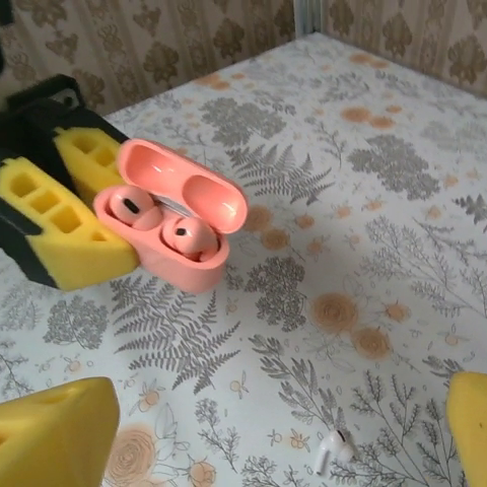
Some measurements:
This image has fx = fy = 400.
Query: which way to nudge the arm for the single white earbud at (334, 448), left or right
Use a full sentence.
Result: To reach the single white earbud at (334, 448), the hand has to go right.
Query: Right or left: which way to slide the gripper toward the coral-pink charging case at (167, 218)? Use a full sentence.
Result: With the gripper as reference, the coral-pink charging case at (167, 218) sits to the left.
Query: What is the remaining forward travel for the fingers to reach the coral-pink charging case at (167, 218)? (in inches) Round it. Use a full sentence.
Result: To be level with the coral-pink charging case at (167, 218), the gripper must still advance 3 inches.
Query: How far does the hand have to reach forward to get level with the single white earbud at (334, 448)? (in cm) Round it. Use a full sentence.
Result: Only counting the approach direction, the single white earbud at (334, 448) is forward of the fingertip plane by 11 centimetres.
